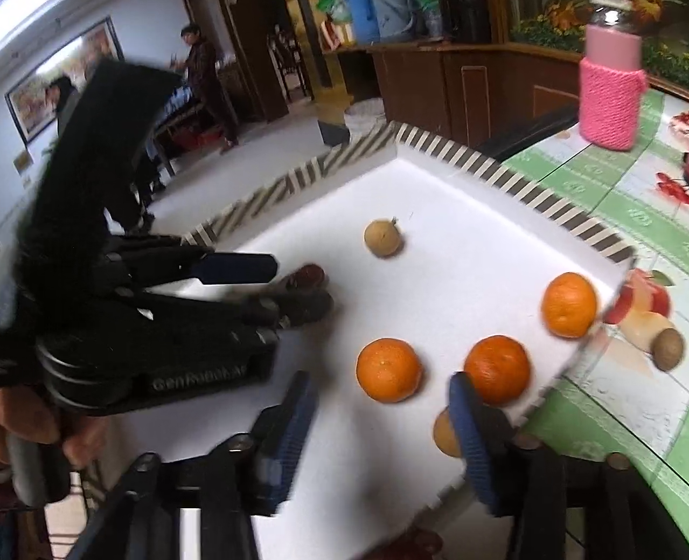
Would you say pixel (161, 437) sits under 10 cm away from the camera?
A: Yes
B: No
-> B: No
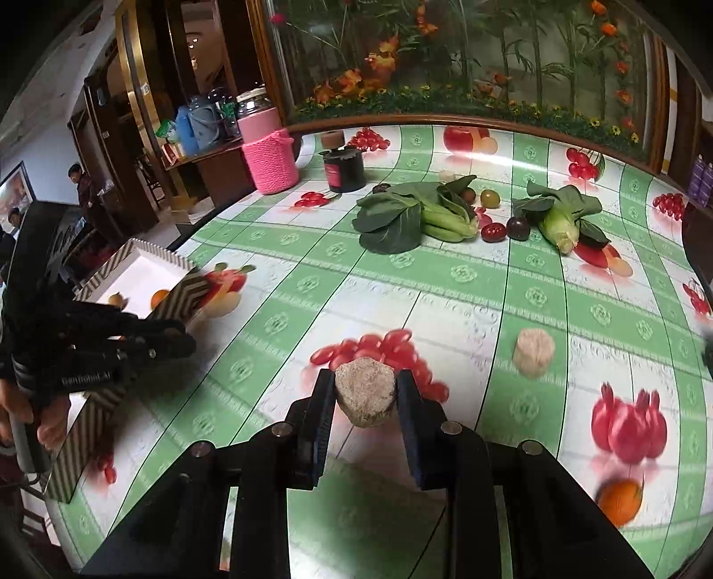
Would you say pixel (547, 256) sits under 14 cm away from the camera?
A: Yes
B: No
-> B: No
